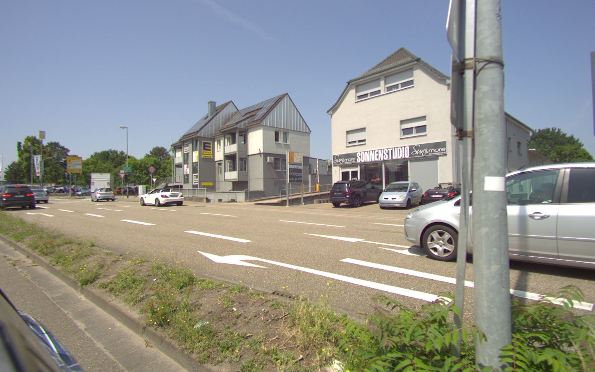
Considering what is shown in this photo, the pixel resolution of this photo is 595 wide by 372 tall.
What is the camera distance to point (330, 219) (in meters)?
12.3

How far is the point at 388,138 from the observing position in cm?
2292

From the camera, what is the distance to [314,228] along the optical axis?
988cm

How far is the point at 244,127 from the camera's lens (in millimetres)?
35962

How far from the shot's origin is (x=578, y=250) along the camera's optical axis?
4.07 metres

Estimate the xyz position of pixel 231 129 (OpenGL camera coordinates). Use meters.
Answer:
(-7.06, 6.27, -35.76)

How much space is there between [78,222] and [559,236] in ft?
50.7

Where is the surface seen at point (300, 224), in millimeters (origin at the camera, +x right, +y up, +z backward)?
(257, -1342, -10726)

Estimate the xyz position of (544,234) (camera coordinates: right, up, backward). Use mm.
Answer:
(3492, -668, -4287)

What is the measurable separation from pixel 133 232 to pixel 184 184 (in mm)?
35312

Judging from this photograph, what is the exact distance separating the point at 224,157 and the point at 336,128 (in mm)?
16439

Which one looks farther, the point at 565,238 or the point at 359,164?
the point at 359,164

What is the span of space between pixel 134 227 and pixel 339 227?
7.22m

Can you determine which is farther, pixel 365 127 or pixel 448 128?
pixel 365 127

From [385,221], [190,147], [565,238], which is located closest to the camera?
[565,238]

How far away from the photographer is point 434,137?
20451 mm

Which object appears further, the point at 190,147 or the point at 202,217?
the point at 190,147

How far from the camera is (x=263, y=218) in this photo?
43.2 ft

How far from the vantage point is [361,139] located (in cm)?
2479

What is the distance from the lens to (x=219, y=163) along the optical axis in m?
41.2

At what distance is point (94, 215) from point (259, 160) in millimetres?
19541

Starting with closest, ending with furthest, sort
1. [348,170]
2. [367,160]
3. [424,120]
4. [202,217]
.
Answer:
[202,217], [424,120], [367,160], [348,170]

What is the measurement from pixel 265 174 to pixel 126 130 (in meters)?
24.5
